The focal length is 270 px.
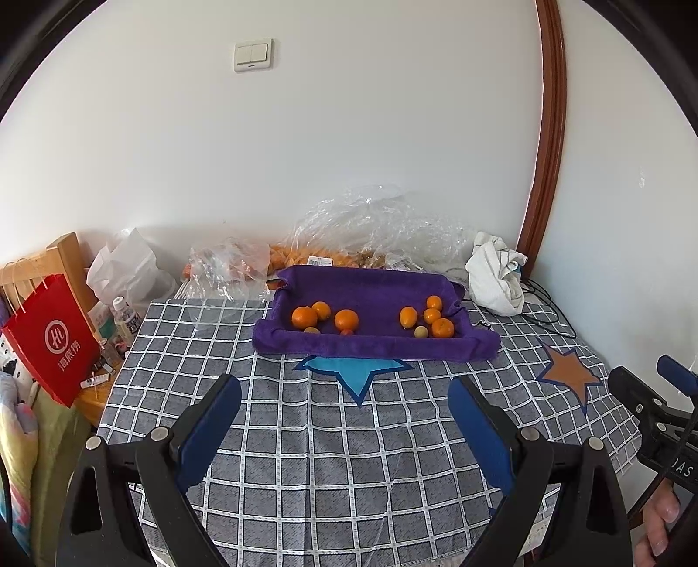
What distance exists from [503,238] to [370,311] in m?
0.535

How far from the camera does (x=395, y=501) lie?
0.754ft

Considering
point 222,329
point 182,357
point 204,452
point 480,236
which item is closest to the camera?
point 204,452

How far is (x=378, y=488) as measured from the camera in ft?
0.800

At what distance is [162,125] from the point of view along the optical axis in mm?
438

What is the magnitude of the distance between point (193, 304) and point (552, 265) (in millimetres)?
928

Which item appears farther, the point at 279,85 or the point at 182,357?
the point at 279,85

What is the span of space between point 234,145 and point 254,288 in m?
0.352

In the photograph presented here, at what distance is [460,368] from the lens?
394mm

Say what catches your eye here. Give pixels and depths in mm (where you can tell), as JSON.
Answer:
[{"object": "white bundled cloth", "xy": [497, 279], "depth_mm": 501}, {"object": "small pale fruit", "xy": [421, 332], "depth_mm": 434}, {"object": "purple cloth tray", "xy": [374, 346], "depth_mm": 399}, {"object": "red paper bag", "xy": [47, 340]}]

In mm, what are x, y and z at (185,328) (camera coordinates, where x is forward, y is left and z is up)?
(424, 290, -47)

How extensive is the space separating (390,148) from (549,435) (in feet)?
2.148

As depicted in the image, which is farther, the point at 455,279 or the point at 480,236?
the point at 480,236

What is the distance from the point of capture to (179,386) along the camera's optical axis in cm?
32.6

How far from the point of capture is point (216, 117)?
1.515 feet

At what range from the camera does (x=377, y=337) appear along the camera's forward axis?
0.397 m

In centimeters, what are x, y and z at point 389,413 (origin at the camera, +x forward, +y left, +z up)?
(33.0, -5.9, -14.6)

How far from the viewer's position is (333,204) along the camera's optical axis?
572 millimetres
